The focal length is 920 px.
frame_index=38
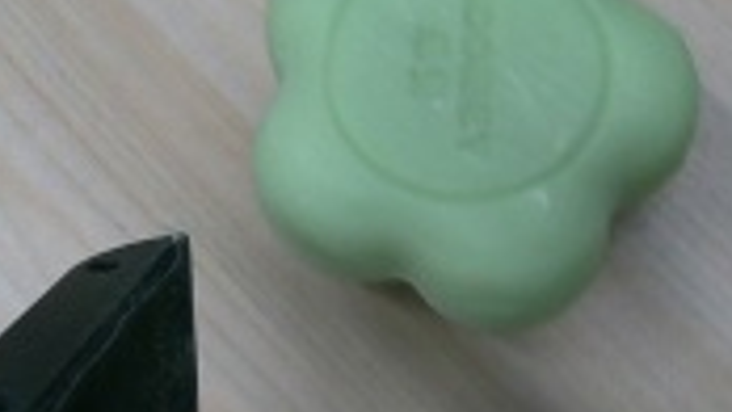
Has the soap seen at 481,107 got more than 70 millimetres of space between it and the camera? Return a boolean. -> True
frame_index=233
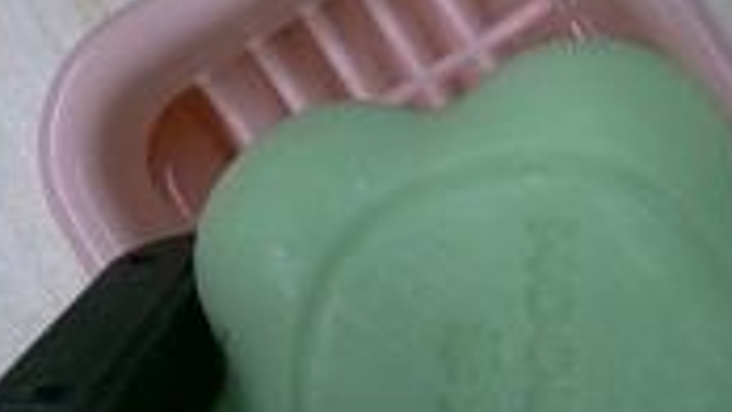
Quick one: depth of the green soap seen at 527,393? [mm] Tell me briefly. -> Somewhere near 70 millimetres.
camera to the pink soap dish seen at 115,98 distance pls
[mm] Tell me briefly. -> Roughly 121 millimetres.
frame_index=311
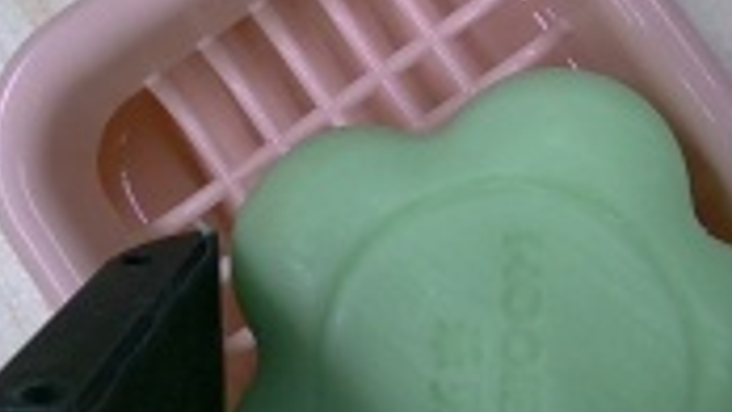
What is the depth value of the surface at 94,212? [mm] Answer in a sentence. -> The depth is 121 millimetres.
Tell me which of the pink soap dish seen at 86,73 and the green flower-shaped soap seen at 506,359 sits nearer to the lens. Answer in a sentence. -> The green flower-shaped soap is closer.
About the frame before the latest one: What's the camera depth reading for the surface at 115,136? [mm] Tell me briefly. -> 122 millimetres or so.
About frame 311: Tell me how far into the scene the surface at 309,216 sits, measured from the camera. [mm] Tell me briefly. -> Somewhere near 96 millimetres.
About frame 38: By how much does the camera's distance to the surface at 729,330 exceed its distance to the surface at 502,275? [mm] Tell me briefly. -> Just about 27 millimetres.
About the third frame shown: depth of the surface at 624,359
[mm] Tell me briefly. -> Somewhere near 92 millimetres.
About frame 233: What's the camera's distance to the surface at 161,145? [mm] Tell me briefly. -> Approximately 137 millimetres.
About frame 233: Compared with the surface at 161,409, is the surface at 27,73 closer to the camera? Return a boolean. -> False
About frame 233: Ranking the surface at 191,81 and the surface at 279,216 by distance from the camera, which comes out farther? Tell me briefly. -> the surface at 191,81
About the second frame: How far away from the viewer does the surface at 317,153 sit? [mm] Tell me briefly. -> 78 millimetres or so.
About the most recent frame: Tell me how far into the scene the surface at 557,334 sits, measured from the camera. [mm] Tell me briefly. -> 92 millimetres or so.
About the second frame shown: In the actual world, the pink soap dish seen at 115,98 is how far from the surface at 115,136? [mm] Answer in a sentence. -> It comes to 5 millimetres.
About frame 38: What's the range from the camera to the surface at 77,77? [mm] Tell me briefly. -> Around 170 millimetres.
